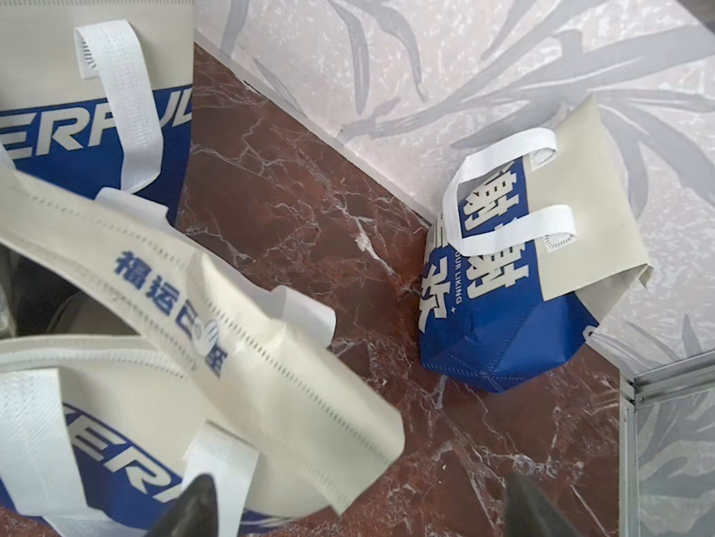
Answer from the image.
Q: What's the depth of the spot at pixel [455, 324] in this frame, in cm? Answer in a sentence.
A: Seen from the camera, the spot at pixel [455, 324] lies at a depth of 43.8 centimeters.
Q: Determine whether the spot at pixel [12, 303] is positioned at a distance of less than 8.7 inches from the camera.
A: yep
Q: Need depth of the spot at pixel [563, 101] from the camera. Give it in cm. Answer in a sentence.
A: From where the picture was taken, the spot at pixel [563, 101] is about 48.6 centimeters away.
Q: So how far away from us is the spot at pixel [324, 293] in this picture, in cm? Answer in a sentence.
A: Along the camera's viewing axis, the spot at pixel [324, 293] is 49.4 centimeters out.
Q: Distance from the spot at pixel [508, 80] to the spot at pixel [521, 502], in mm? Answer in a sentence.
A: The Euclidean distance from the spot at pixel [521, 502] to the spot at pixel [508, 80] measures 499 millimeters.
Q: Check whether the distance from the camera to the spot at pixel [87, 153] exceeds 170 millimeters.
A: yep
